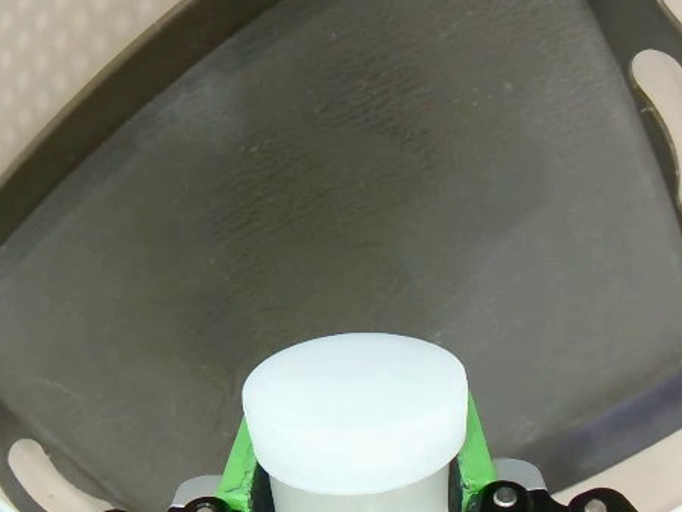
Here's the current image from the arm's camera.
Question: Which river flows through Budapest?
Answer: The Danube

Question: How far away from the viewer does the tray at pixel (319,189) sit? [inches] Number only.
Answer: 8.6

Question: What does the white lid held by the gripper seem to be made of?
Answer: Smooth plastic

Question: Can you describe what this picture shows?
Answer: A gripper with green and black fingers holds a white-lidded container above a dark grey tray with cut-out handles on a pale surface.

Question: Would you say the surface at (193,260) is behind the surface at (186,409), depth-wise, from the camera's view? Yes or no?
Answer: no

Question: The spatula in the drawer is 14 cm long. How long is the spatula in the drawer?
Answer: The spatula in the drawer is 14 cm long.

